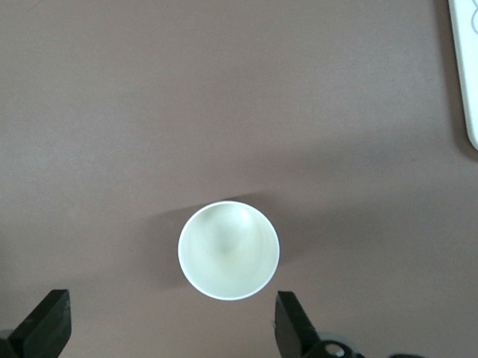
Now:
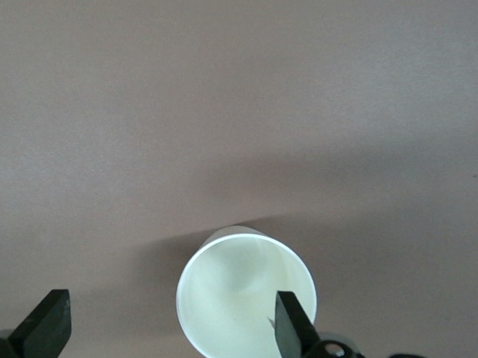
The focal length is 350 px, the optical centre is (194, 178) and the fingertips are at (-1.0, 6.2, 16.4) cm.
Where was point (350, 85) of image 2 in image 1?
[315, 88]
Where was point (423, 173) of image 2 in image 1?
[372, 158]
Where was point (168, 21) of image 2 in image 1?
[170, 36]
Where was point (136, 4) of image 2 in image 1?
[144, 23]
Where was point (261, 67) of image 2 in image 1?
[244, 74]
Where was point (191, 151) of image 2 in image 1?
[189, 142]
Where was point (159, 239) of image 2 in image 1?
[164, 211]
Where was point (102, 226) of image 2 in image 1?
[119, 201]
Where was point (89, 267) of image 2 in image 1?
[109, 234]
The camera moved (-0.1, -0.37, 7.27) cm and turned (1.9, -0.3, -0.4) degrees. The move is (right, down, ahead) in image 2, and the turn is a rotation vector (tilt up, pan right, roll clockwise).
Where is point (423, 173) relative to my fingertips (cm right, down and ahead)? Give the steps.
Same point in image 1: (372, 158)
Lens distortion: small
With the camera's turn undone = (372, 158) rotated by (-1.9, 0.3, 0.4) degrees = (374, 171)
Parallax in x = 374 - 423 = -49 px
Pixels from centre = 374 - 194 = 180 px
Depth = (focal length * move right - pixels from centre * move ahead) / parallax = (350 * (-0.1) - 180 * 7.27) / (-49) = (-35 - 1308.6) / (-49) = -1343.6 / (-49) = 27.4 cm
Right of the camera ≈ 18.2 cm
Down from the camera ≈ -0.4 cm
Offset = (right, down, depth) - fingertips = (18.2, -0.4, 27.4) - (-1.0, 6.2, 16.4) = (19.2, -6.6, 11.0) cm
If I closed now, would that point be between the fingertips? no
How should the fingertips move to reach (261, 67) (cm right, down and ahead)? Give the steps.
Same point in image 1: (244, 74)
Lens distortion: small
With the camera's turn undone = (244, 74) rotated by (-1.9, 0.3, 0.4) degrees = (246, 87)
Parallax in y = 87 - 67 = 20 px
Pixels from centre = 87 - 178 = -91 px
Depth = (focal length * move down - pixels from centre * move ahead) / parallax = (350 * (-0.37) - (-91) * 7.27) / 20 = (-129.5 - (-661.57)) / 20 = 532.07 / 20 = 26.6 cm
Right of the camera = (x - centre x) * depth / focal length = (261 - 194) * 26.6 / 350 = 5.1 cm
Down from the camera = (y - centre y) * depth / focal length = (67 - 178) * 26.6 / 350 = -8.4 cm
Offset = (right, down, depth) - fingertips = (5.1, -8.4, 26.6) - (-1.0, 6.2, 16.4) = (6.1, -14.6, 10.2) cm
If I closed now, would that point be between the fingertips? no
